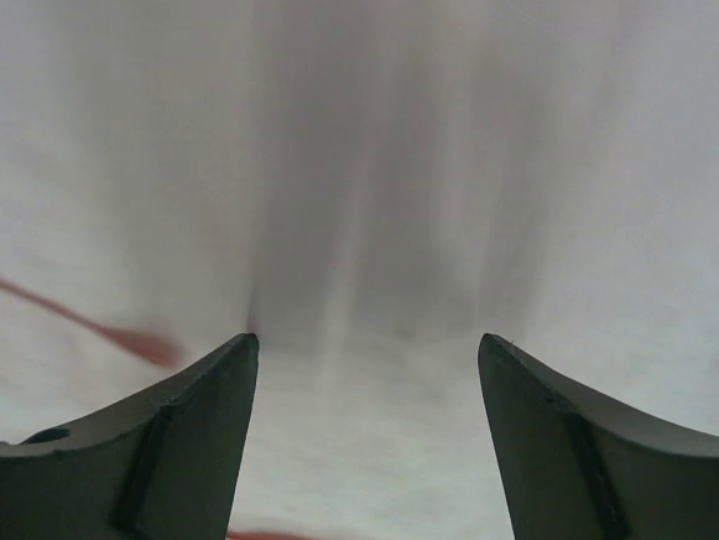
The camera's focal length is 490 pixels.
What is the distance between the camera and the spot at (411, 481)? about 18.4 centimetres
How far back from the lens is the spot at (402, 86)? about 12.9 centimetres
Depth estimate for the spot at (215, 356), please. about 12.4 centimetres
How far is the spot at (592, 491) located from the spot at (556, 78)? about 10.5 centimetres
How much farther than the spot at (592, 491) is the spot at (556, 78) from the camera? about 5.7 centimetres
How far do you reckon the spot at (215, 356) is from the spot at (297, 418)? about 5.5 centimetres
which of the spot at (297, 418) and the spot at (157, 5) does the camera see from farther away the spot at (297, 418)
